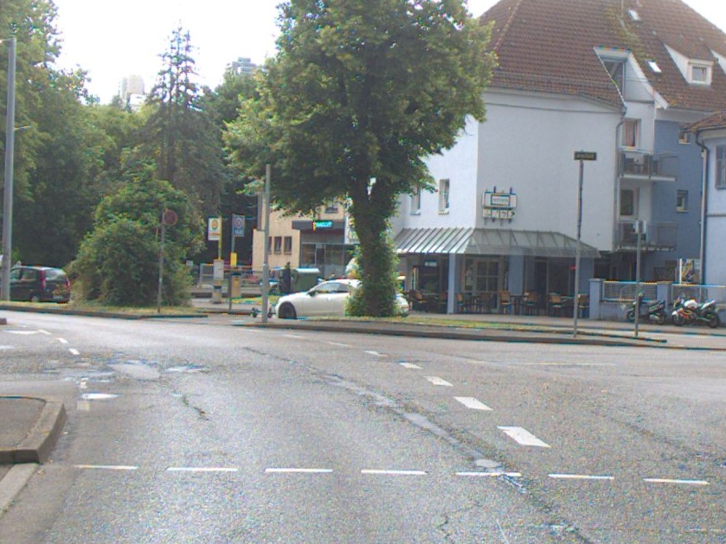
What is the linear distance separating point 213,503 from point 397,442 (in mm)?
3487

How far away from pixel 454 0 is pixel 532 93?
75.0 feet

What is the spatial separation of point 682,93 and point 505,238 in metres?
10.7

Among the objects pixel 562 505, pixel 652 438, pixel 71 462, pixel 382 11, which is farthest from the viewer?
pixel 382 11

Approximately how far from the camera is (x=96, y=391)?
55.1 feet

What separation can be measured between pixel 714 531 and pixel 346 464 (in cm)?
329

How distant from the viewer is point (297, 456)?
11133 millimetres

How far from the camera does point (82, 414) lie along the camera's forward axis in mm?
14050

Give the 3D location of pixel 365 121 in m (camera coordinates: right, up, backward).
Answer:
(0.07, 3.84, -37.41)

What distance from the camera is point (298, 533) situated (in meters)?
8.04

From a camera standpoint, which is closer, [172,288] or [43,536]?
[43,536]

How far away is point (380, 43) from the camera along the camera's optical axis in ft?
109

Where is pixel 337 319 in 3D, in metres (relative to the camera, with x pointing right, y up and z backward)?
(-0.65, -1.22, -37.41)

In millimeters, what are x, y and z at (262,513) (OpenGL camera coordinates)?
(-605, -1394, -8551)

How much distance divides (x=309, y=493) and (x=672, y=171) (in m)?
53.2

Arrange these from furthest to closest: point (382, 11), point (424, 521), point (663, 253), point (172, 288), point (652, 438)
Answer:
1. point (663, 253)
2. point (172, 288)
3. point (382, 11)
4. point (652, 438)
5. point (424, 521)

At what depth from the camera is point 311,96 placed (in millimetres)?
37208

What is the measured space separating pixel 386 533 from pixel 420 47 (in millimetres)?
27465

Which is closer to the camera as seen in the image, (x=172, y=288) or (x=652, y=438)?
(x=652, y=438)

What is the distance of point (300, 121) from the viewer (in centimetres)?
3550

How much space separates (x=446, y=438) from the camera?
12.4 meters

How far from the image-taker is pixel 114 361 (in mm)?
21518

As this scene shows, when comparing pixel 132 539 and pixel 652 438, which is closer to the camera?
pixel 132 539
